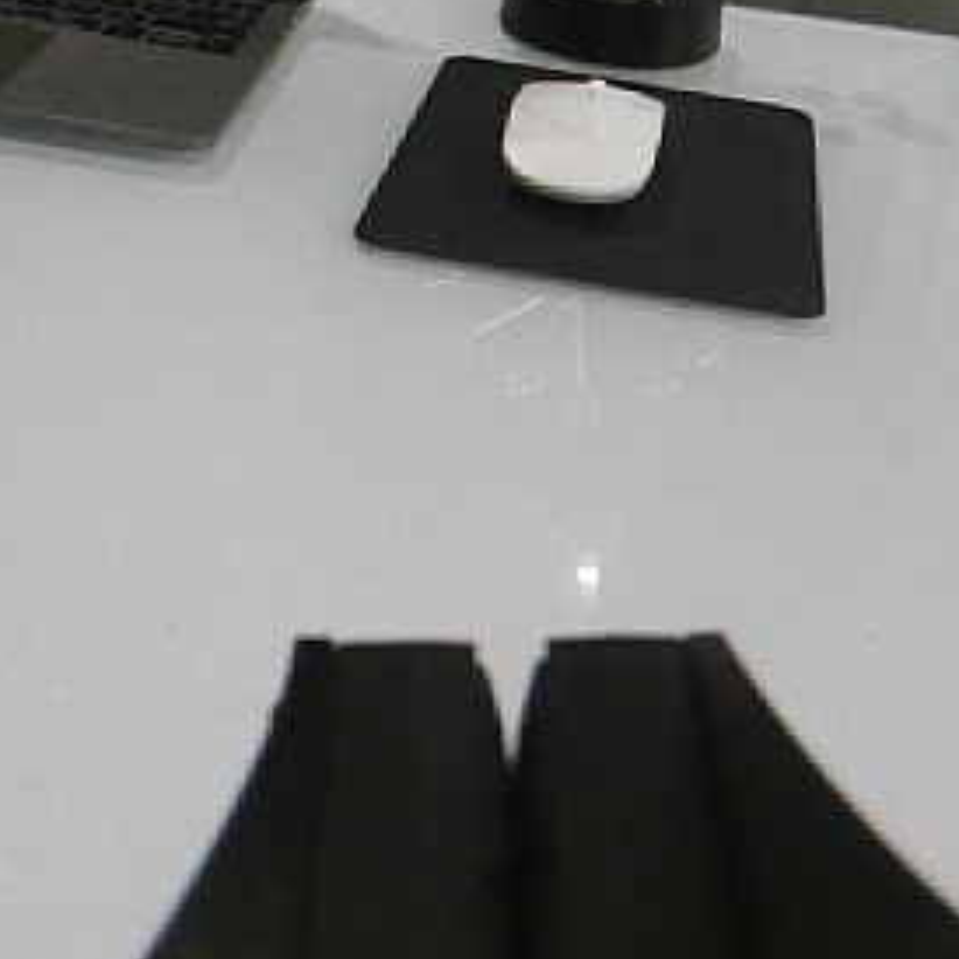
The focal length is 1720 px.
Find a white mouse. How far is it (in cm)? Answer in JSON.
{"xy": [582, 141], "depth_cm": 63.8}
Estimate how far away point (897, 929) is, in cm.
8.1
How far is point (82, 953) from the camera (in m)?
0.32
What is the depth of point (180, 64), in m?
0.69
